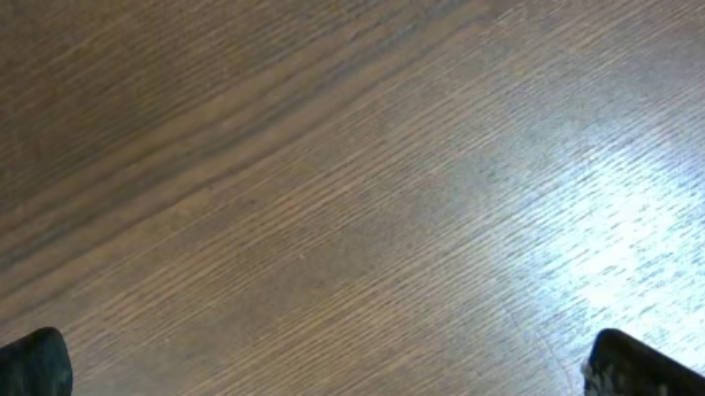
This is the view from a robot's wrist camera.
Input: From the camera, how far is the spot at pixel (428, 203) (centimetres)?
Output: Approximately 21.1 centimetres.
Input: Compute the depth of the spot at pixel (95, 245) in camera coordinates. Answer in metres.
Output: Estimated at 0.194 metres.
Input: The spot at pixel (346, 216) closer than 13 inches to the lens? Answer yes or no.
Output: yes
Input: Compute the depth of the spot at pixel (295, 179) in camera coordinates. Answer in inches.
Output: 7.9 inches from the camera.
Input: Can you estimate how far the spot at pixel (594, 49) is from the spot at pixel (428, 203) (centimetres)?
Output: approx 9.0 centimetres
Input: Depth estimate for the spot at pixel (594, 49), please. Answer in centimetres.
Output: About 20.9 centimetres from the camera.
